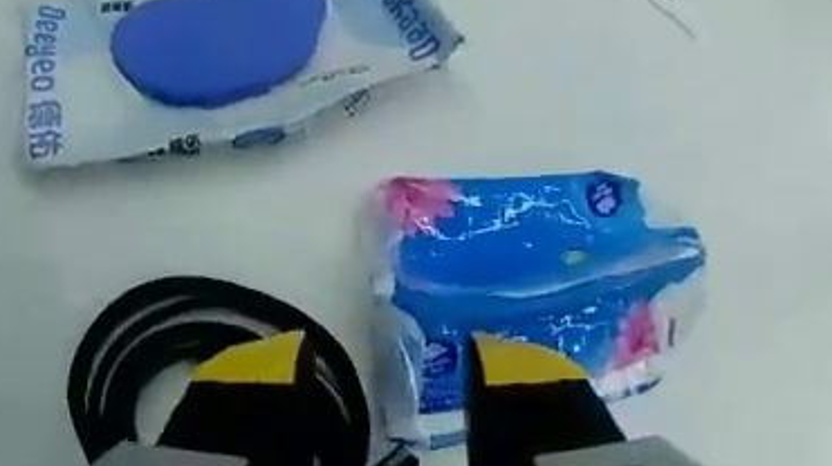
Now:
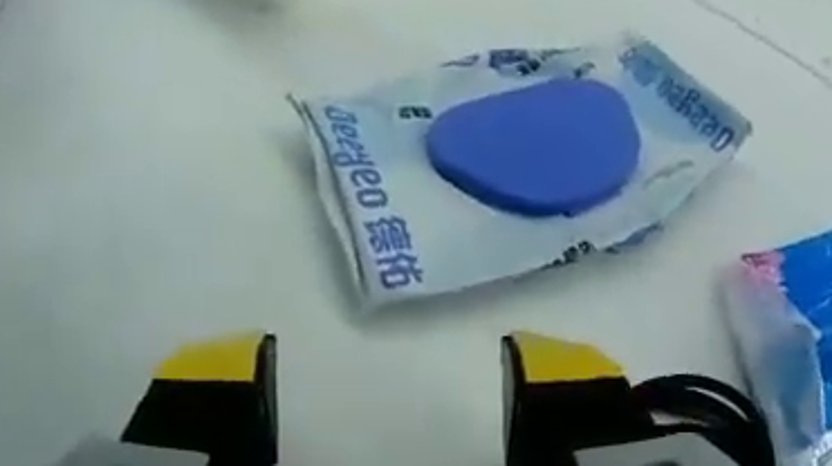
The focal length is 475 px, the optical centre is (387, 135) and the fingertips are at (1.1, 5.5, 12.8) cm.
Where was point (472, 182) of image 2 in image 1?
[129, 72]
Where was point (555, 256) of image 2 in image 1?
[161, 145]
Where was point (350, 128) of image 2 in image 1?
[52, 23]
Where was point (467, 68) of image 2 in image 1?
out of view
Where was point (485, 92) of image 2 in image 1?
out of view
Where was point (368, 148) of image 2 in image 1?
[59, 41]
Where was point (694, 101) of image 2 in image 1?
[407, 5]
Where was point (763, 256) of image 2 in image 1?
[425, 184]
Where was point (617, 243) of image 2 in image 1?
[232, 140]
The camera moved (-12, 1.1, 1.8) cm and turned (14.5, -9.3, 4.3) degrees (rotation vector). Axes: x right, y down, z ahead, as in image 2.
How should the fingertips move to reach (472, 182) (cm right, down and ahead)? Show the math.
Same point in image 1: (129, 72)
Lens distortion: too large to triangulate
Estimated depth ≈ 19.2 cm
Right of the camera = (x − centre x) × depth ÷ focal length = (472 − 387) × 19.2 ÷ 475 = 3.4 cm
Down from the camera = (y − centre y) × depth ÷ focal length = (182 − 135) × 19.2 ÷ 475 = 1.9 cm
Offset = (right, down, depth) − fingertips = (3.4, 1.9, 19.2) − (1.1, 5.5, 12.8) = (2.3, -3.6, 6.4) cm
Between the fingers? no
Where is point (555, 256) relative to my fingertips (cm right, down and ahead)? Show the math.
Same point in image 1: (161, 145)
Lens distortion: too large to triangulate
Estimated depth ≈ 16.5 cm
Right of the camera ≈ 6.3 cm
Down from the camera ≈ 4.5 cm
Offset = (right, down, depth) − fingertips = (6.3, 4.5, 16.5) − (1.1, 5.5, 12.8) = (5.2, -1.0, 3.7) cm
Between the fingers? no
